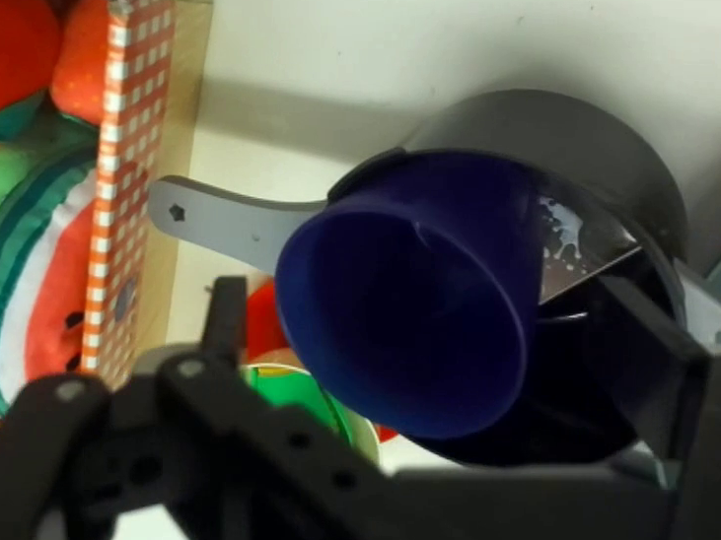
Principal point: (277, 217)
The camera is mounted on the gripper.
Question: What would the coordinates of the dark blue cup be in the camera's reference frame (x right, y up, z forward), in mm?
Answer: 51, -19, 274

